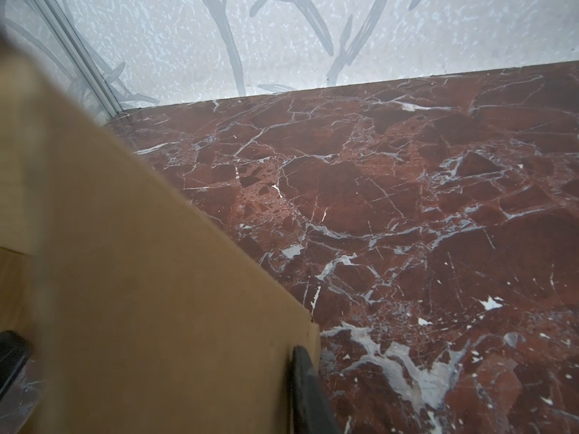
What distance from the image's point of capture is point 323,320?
19.4cm

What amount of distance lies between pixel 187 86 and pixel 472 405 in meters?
0.691

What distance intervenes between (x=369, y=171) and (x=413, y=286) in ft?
0.476

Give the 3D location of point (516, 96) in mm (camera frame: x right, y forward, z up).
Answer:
(310, 351, 153)

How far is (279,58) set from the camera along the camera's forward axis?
0.504 metres

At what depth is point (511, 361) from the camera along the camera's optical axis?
0.161m

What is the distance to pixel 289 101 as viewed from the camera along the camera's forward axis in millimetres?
474

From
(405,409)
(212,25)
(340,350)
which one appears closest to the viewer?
(405,409)

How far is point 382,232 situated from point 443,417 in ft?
0.440

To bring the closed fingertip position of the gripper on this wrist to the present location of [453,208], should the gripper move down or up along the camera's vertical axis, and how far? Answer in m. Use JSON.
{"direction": "up", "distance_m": 0.059}

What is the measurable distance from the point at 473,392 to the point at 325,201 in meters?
0.186

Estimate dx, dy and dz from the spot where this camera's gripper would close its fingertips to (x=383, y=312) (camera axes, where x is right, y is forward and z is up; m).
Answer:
(0.076, 0.097, -0.017)

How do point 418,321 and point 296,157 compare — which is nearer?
point 418,321

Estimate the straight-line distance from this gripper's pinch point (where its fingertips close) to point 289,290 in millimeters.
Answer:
120

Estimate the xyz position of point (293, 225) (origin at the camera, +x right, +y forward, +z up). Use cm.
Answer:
(0.4, 26.5, -0.9)

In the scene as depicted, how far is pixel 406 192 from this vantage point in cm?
27.0

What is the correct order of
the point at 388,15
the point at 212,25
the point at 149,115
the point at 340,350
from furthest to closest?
the point at 149,115
the point at 212,25
the point at 388,15
the point at 340,350

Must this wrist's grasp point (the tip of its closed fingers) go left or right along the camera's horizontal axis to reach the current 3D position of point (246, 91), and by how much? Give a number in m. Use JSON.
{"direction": "left", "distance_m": 0.096}

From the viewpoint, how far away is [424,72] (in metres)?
0.464

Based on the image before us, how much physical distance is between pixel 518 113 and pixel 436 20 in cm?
20.7

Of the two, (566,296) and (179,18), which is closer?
(566,296)

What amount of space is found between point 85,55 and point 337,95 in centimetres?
61.7

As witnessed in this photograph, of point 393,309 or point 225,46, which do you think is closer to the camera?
point 393,309

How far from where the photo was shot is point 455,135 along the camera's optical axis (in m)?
0.319

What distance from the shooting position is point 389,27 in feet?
1.428

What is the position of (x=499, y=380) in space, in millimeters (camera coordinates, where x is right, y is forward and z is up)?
(128, 155, -93)

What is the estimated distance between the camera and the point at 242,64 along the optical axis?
0.526 meters
